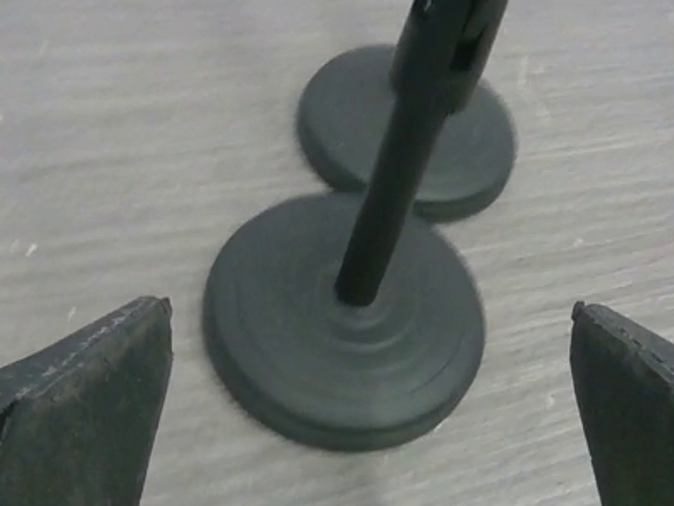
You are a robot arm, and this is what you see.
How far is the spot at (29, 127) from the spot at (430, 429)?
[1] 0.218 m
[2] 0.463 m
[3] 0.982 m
[1]
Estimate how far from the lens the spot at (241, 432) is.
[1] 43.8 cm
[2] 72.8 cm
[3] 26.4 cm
[3]
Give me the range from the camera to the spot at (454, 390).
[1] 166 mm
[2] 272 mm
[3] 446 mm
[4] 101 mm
[2]
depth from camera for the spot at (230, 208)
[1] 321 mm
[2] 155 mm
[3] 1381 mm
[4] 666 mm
[1]
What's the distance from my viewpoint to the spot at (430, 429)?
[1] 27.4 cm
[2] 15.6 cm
[1]
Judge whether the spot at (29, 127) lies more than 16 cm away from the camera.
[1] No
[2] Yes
[2]
